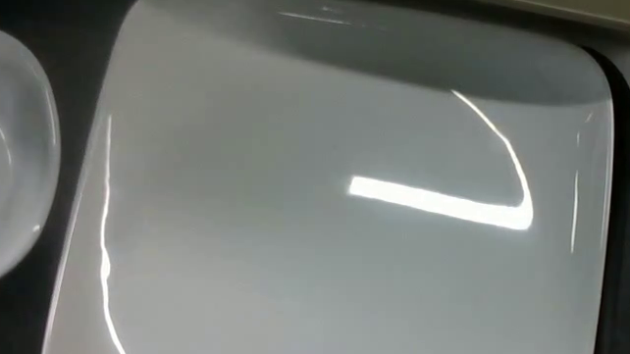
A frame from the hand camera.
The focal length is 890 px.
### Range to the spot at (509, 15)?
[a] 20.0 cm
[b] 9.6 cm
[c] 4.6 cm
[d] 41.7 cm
d

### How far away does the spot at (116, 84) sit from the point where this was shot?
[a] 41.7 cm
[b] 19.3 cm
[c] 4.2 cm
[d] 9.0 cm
a

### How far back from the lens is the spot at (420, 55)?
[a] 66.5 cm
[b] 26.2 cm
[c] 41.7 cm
c

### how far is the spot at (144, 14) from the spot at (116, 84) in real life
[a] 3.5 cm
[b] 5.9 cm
a

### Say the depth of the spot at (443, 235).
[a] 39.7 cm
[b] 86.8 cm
a

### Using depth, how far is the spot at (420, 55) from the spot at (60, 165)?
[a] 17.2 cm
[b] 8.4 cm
a

